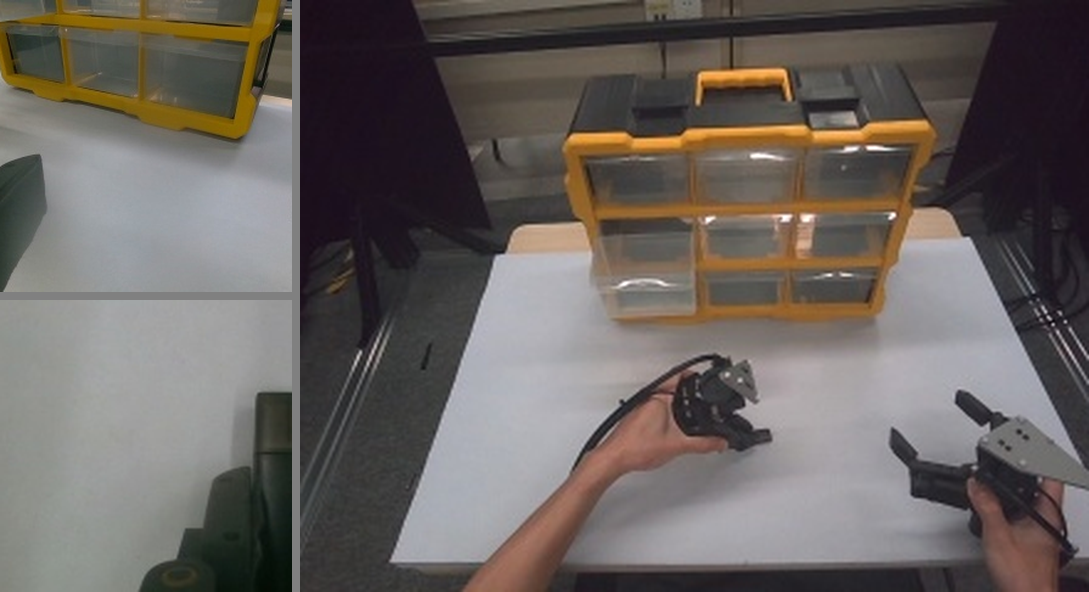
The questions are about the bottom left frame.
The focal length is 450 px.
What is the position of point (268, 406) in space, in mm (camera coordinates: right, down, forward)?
(26, -9, 93)

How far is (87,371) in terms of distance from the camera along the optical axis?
0.128 m

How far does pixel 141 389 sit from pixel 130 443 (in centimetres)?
1.5

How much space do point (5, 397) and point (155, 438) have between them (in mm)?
41

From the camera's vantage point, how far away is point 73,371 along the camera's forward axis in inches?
5.08

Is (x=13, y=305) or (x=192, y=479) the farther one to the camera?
(x=13, y=305)

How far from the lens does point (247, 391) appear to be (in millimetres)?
120

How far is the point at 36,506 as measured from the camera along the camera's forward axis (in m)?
0.119

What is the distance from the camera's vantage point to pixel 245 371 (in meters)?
0.122

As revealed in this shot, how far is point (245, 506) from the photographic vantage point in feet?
0.264

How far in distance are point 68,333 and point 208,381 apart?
41mm

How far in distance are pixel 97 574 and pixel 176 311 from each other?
75 millimetres

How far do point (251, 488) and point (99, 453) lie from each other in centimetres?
4.6

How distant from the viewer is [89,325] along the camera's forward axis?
133 mm

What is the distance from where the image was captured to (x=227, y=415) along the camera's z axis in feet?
0.391

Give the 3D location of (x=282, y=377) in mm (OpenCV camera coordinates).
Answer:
(38, -19, 120)

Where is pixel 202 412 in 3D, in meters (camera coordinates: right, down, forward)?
(0.015, -0.009, 0.120)

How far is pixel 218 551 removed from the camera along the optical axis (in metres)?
0.070

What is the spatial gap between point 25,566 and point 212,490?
53 mm
